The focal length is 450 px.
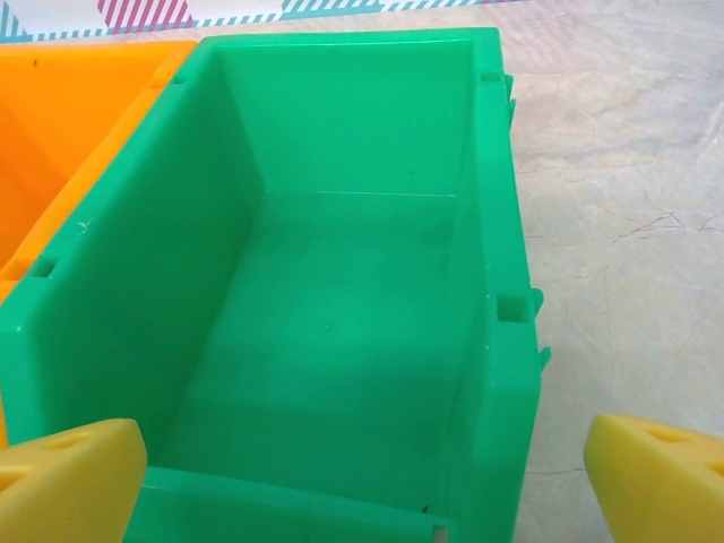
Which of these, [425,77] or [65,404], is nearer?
[65,404]

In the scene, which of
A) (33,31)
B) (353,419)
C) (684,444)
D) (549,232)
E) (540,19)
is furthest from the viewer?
(33,31)

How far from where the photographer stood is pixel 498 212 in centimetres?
10.9

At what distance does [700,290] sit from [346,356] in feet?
0.472

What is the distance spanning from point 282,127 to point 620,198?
0.162 metres

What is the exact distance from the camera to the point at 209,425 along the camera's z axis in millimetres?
160

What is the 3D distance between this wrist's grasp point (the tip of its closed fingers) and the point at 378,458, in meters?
0.062

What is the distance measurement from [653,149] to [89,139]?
0.288m

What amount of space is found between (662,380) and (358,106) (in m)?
0.155

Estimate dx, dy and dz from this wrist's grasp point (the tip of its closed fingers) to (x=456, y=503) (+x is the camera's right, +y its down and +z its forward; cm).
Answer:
(2.3, 2.1, 1.5)

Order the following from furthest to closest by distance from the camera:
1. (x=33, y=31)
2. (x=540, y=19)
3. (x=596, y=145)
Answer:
(x=33, y=31)
(x=540, y=19)
(x=596, y=145)

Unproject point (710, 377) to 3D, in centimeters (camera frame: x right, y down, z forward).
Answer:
(12.5, 3.7, 15.5)

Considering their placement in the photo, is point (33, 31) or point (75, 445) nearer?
point (75, 445)

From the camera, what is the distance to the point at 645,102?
0.823ft

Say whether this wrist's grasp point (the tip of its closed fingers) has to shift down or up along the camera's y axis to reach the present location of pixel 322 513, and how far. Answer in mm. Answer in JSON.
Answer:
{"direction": "down", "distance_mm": 20}

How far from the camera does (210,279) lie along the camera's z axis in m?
0.182

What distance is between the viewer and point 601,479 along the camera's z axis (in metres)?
0.089

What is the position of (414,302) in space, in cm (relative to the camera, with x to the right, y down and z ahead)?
(2.4, 1.2, 18.3)

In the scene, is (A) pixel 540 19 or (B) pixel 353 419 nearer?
(B) pixel 353 419

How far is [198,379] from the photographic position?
0.172m

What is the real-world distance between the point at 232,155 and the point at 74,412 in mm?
118

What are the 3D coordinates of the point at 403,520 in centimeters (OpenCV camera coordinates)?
(1.1, 5.6, 10.0)

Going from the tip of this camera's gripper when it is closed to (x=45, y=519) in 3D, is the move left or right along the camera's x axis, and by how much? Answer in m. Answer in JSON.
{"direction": "left", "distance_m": 0.048}

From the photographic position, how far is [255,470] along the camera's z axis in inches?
5.91

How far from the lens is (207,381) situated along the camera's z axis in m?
0.171

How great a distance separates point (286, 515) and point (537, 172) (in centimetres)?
19.7

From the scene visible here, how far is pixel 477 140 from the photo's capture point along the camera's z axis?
0.126m
